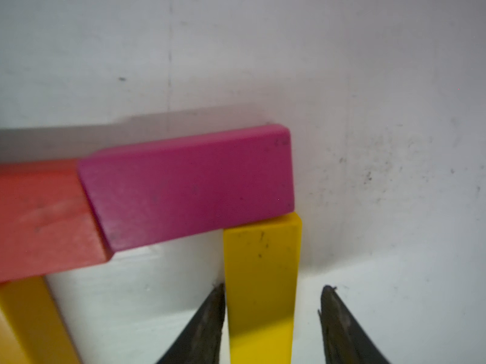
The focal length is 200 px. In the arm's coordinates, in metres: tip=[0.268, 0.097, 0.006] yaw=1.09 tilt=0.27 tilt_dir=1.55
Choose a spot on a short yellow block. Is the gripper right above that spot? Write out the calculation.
Short yellow block: at (261, 267)
Going straight down, the gripper lands at: (266, 298)
Error right in the picture: about -0.005 m
Error up in the picture: about 0.028 m
Picture right, in the arm's axes = (cos(yaw), sin(yaw)) = (cos(1.09), sin(1.09)) = (0.462, 0.887)
Picture up, in the arm's axes = (-sin(yaw), cos(yaw)) = (-0.887, 0.462)
Move = error right * picture right + error up * picture up = -0.005 * (0.462, 0.887) + 0.028 * (-0.887, 0.462) = (-0.027, 0.009) m
New position = tip + move = (0.268, 0.097) + (-0.027, 0.009) = (0.241, 0.106) m
Distance to move = sqrt((-0.027)^2 + 0.009^2) = 0.028 m
Lined up (within 0.02 m)? 0.028 >= 0.02, so no
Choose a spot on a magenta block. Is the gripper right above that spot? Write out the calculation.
Magenta block: at (189, 186)
Going straight down, the gripper lands at: (266, 298)
Error right in the picture: about -0.027 m
Error up in the picture: about 0.059 m
Picture right, in the arm's axes = (cos(yaw), sin(yaw)) = (cos(1.09), sin(1.09)) = (0.462, 0.887)
Picture up, in the arm's axes = (-sin(yaw), cos(yaw)) = (-0.887, 0.462)
Move = error right * picture right + error up * picture up = -0.027 * (0.462, 0.887) + 0.059 * (-0.887, 0.462) = (-0.065, 0.003) m
New position = tip + move = (0.268, 0.097) + (-0.065, 0.003) = (0.203, 0.100) m
Distance to move = sqrt((-0.065)^2 + 0.003^2) = 0.065 m
Lined up (within 0.02 m)? 0.065 >= 0.02, so no
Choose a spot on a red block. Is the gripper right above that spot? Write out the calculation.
Red block: at (29, 217)
Going straight down, the gripper lands at: (266, 298)
Error right in the picture: about -0.064 m
Error up in the picture: about 0.054 m
Picture right, in the arm's axes = (cos(yaw), sin(yaw)) = (cos(1.09), sin(1.09)) = (0.462, 0.887)
Picture up, in the arm's axes = (-sin(yaw), cos(yaw)) = (-0.887, 0.462)
Move = error right * picture right + error up * picture up = -0.064 * (0.462, 0.887) + 0.054 * (-0.887, 0.462) = (-0.077, -0.032) m
New position = tip + move = (0.268, 0.097) + (-0.077, -0.032) = (0.191, 0.065) m
Distance to move = sqrt((-0.077)^2 + (-0.032)^2) = 0.083 m
Lined up (within 0.02 m)? 0.083 >= 0.02, so no
